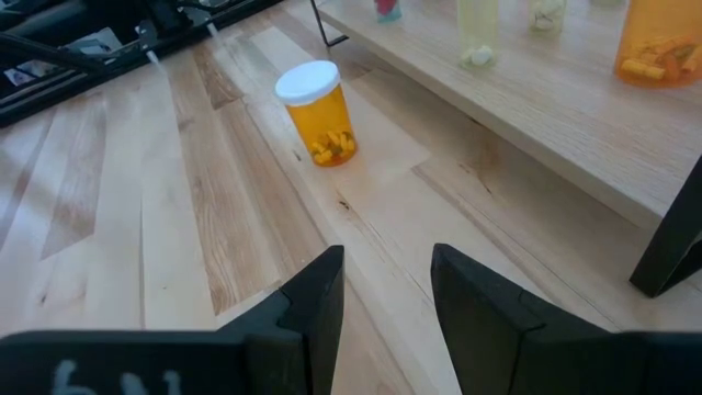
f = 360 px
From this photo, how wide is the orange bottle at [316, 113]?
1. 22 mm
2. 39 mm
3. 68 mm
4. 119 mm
2. 39 mm
